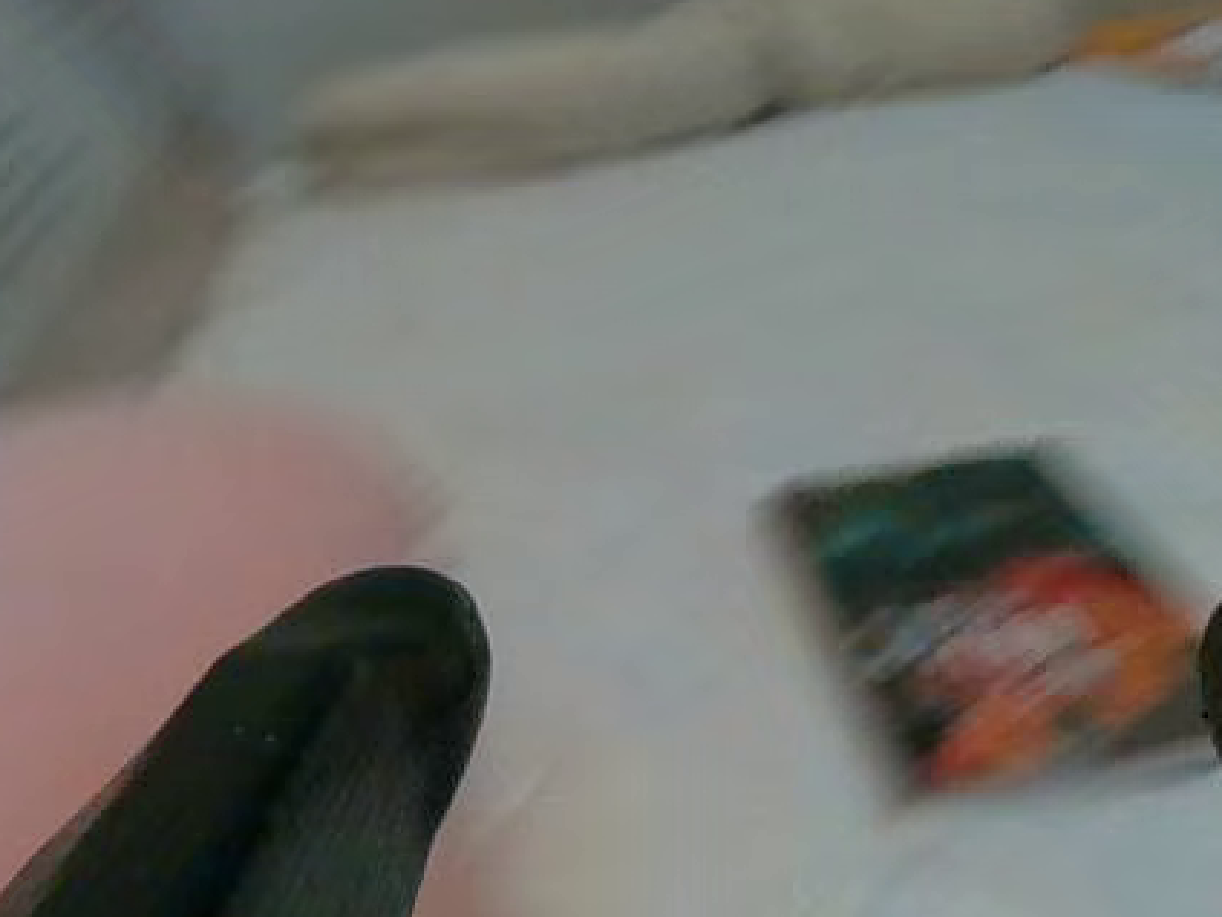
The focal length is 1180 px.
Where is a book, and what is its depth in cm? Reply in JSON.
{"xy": [1013, 638], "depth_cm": 46.3}
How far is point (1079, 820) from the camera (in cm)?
39.5
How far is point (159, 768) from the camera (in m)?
0.07
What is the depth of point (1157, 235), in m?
0.86
